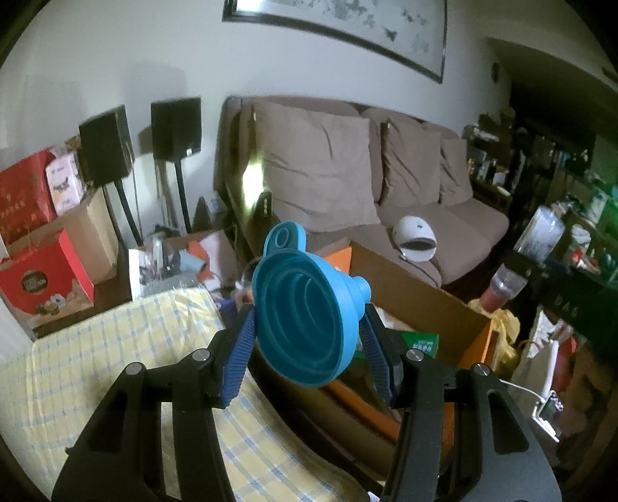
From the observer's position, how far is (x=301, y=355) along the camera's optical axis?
110mm

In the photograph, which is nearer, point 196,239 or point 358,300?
point 358,300

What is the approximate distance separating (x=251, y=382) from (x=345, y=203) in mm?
794

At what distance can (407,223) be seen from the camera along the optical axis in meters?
0.88

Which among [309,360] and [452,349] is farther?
[452,349]

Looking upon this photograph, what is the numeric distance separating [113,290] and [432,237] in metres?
1.12

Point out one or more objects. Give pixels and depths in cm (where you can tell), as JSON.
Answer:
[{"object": "yellow checked cloth", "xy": [116, 367]}, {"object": "bottle", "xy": [533, 247]}, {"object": "blue collapsible funnel", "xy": [309, 309], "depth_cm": 11.5}, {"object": "box", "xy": [425, 305], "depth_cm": 36.6}]

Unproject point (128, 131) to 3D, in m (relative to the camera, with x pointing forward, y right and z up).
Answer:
(0.551, -0.592, 0.389)

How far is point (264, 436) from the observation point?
0.677 ft

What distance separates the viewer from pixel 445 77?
1.36m

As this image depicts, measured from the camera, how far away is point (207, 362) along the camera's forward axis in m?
0.07

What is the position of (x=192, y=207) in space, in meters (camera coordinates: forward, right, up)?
(1.024, -0.541, 0.196)

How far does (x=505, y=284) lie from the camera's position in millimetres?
165

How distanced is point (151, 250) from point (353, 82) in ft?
4.17

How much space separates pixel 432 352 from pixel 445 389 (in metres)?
0.19

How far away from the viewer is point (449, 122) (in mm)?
1692

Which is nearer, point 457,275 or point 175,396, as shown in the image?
point 175,396

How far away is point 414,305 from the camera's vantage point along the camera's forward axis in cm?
38.3
